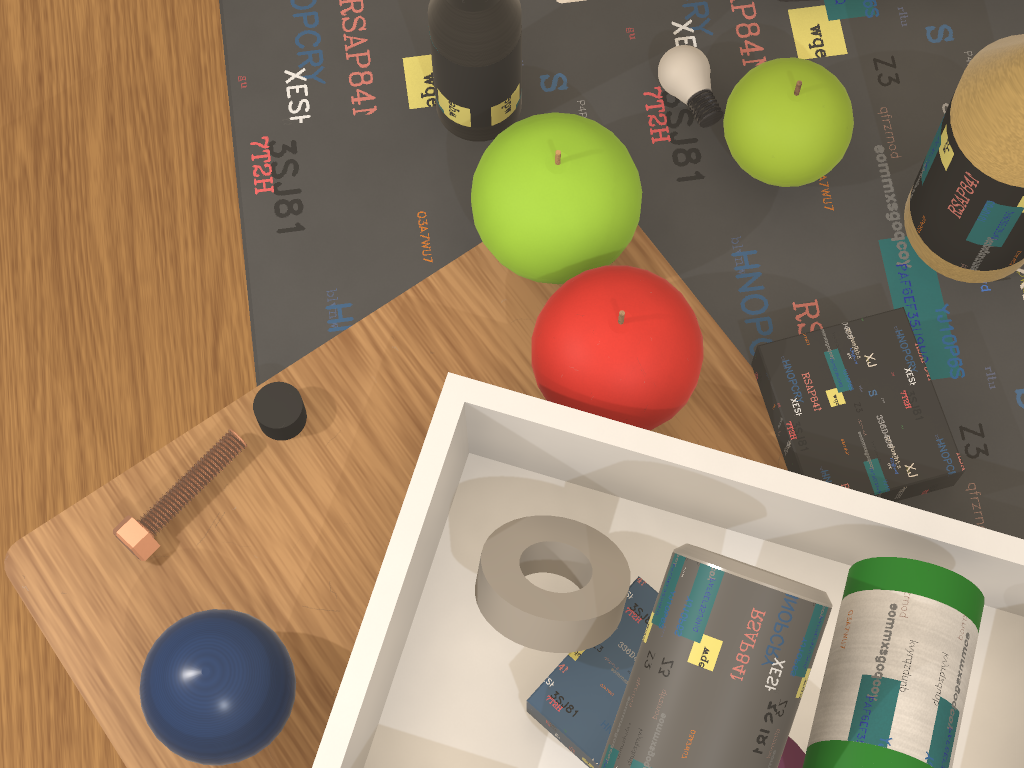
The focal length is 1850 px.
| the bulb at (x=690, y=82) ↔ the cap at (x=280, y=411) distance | 25.9 cm. |
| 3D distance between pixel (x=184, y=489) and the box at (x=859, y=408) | 31.2 cm. |
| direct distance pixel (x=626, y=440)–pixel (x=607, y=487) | 6.3 cm. |
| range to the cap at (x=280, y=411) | 85.6 cm. |
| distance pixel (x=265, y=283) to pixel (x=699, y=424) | 22.1 cm. |
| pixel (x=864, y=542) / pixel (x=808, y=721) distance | 8.5 cm. |
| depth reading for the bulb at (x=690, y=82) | 90.9 cm. |
